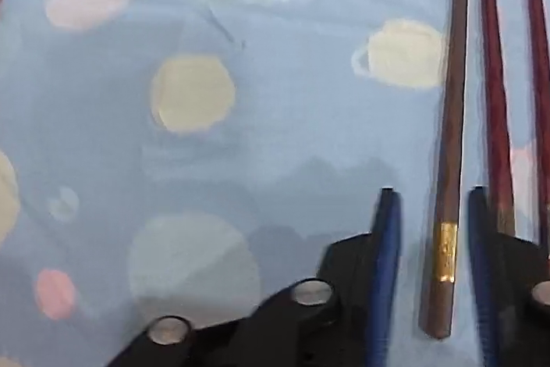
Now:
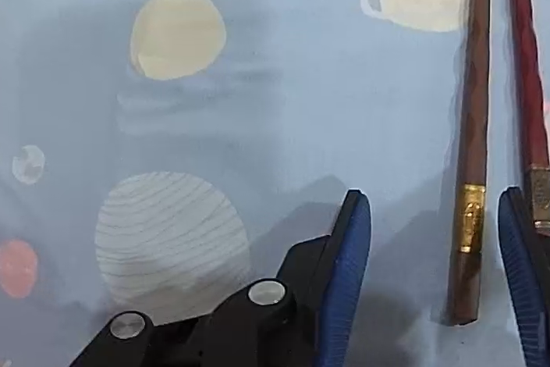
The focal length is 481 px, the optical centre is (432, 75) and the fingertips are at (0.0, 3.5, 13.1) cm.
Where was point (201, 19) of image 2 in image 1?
[213, 77]
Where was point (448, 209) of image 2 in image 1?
[426, 243]
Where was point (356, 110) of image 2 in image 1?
[349, 161]
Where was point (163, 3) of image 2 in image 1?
[178, 61]
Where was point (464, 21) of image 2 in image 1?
[443, 78]
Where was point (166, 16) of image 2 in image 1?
[181, 73]
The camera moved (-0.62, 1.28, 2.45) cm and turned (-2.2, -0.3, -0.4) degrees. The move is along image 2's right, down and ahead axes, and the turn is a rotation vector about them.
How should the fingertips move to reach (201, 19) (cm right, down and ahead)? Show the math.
Same point in image 1: (213, 77)
Lens distortion: too large to triangulate
Depth: about 14.8 cm
Right of the camera: about -7.8 cm
Down from the camera: about -1.9 cm
Offset = (right, down, depth) - fingertips = (-7.8, -1.9, 14.8) - (0.0, 3.5, 13.1) = (-7.8, -5.4, 1.7) cm
If I closed now, would that point be between the fingertips? no
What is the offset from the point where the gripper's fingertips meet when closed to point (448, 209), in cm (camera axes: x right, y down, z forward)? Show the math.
Same point in image 1: (426, 243)
Lens distortion: small
With the camera's turn undone = (426, 243) rotated by (2.2, 0.3, 0.4) degrees = (427, 222)
Shift in x = 427 - 448 = -21 px
Pixels from centre = 427 - 432 = -5 px
Depth = (focal length * move right - pixels from centre * move ahead) / shift = (481 * (-0.62) - (-5) * 2.45) / (-21) = (-298.22 - (-12.25)) / (-21) = -285.97 / (-21) = 13.6 cm
Right of the camera = (x - centre x) * depth / focal length = (448 - 432) * 13.6 / 481 = 0.5 cm
Down from the camera = (y - centre y) * depth / focal length = (209 - 75) * 13.6 / 481 = 3.8 cm
Offset = (right, down, depth) - fingertips = (0.5, 3.8, 13.6) - (0.0, 3.5, 13.1) = (0.5, 0.3, 0.5) cm
If I closed now, would that point be between the fingertips? yes
